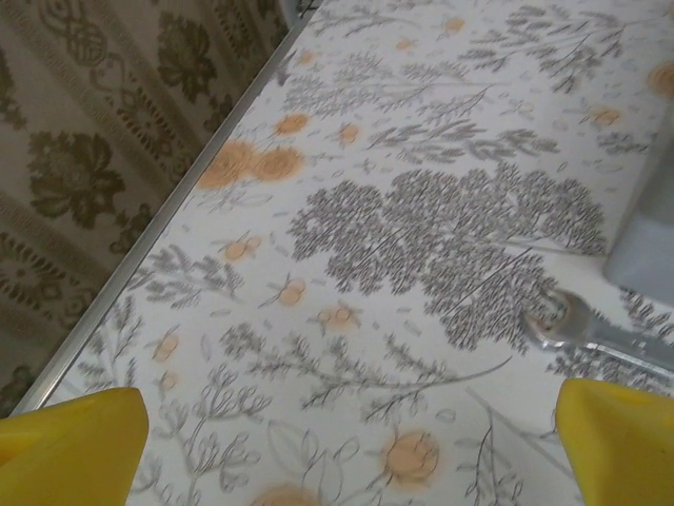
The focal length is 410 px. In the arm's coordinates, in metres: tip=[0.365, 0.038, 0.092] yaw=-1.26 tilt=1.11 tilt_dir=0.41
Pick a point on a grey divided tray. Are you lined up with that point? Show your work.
Grey divided tray: at (645, 248)
Where the gripper would land if lowered vertically: (389, 465)
Gap right in the picture ≈ 0.101 m
Gap up in the picture ≈ 0.059 m
Picture right, in the arm's axes = (cos(yaw), sin(yaw)) = (cos(-1.26), sin(-1.26)) = (0.306, -0.952)
Picture up, in the arm's axes = (-sin(yaw), cos(yaw)) = (0.952, 0.306)
Move = gap right × picture right + gap up × picture up = 0.101 × (0.306, -0.952) + 0.059 × (0.952, 0.306) = (0.087, -0.078) m
New position = tip + move = (0.365, 0.038) + (0.087, -0.078) = (0.452, -0.040) m
Distance to move = √(0.087² + (-0.078)²) = 0.117 m
Lined up (within 0.02 m)? 0.117 ≥ 0.02, so no
